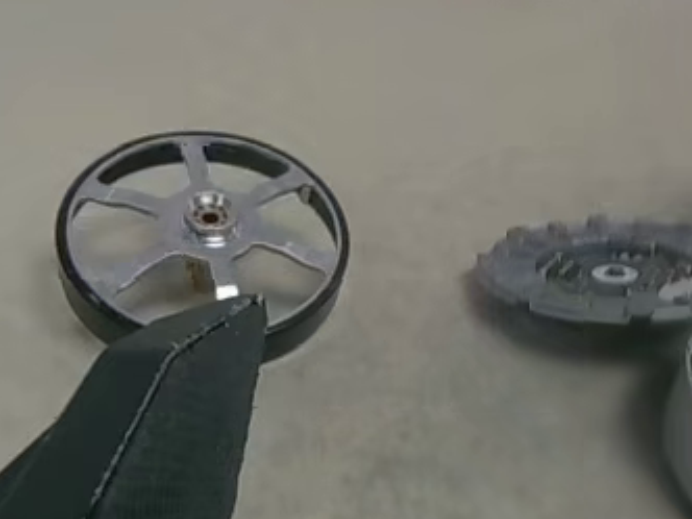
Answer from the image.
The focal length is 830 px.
Which one is less deep in the scene, the spot at (451,409) or the spot at (430,251)? Answer: The spot at (451,409).
How far does the spot at (624,415) lie from the point of view of this shot? Report lengths in inches. Answer: 8.7 in.
What's the depth to the spot at (424,359)? Report lengths in inches. Answer: 9.2 in.
Work out how far the spot at (430,251) is from the spot at (451,409). Report lengths in inches. Answer: 3.0 in.
More than 4 in between the camera and the spot at (59,376)? Answer: Yep.
Under 7.2 in from the camera, the spot at (169,413)? Answer: Yep.
How much distance separates the camera from the spot at (203,440)? Report lengths in inches. Answer: 3.2 in.
